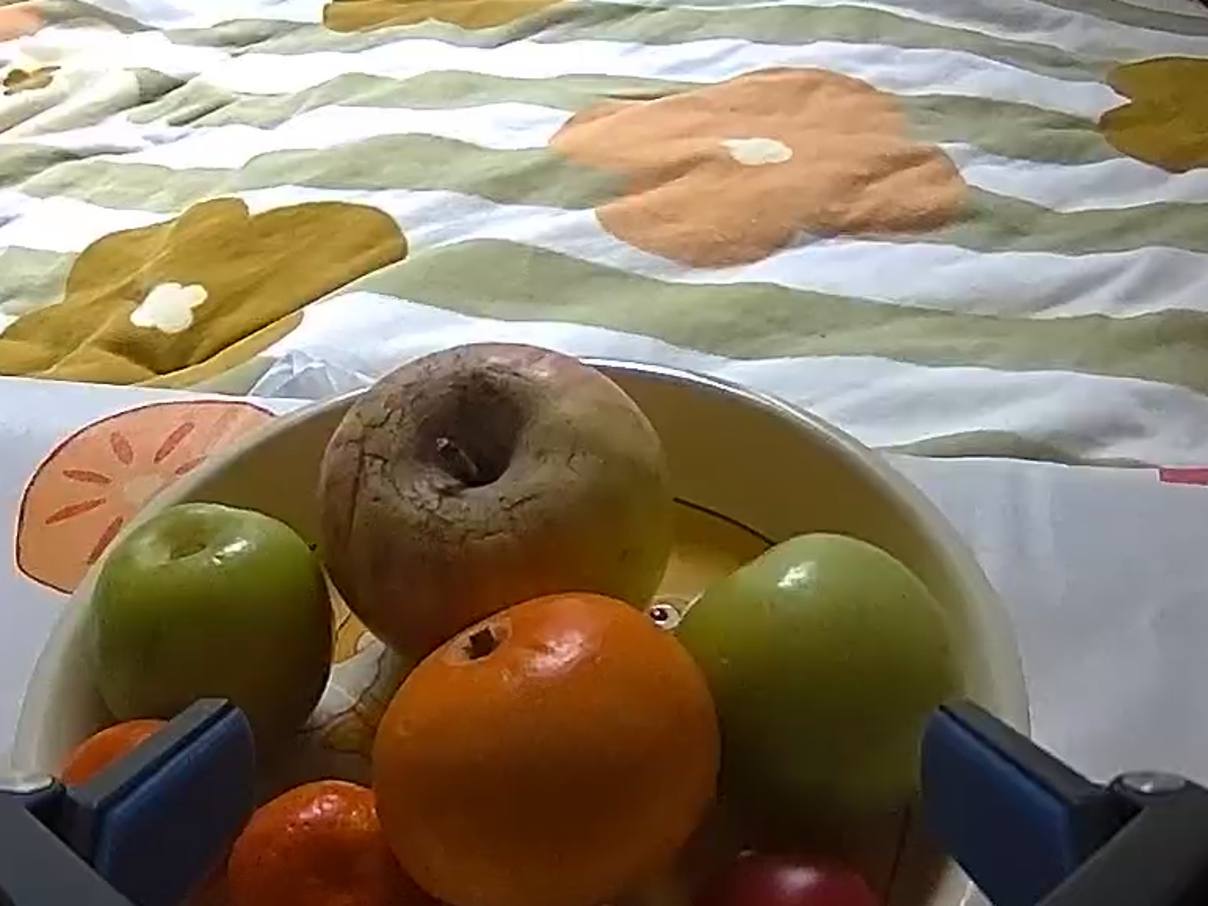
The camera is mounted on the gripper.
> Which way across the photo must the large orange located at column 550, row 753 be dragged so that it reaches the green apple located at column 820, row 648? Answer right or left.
right
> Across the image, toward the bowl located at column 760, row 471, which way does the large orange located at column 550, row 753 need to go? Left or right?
right
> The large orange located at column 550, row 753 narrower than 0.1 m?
Yes.
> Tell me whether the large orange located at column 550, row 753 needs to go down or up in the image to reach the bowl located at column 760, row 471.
up
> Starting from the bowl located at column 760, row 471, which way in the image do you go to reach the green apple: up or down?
down
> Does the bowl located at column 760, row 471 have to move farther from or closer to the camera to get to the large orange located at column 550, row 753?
closer
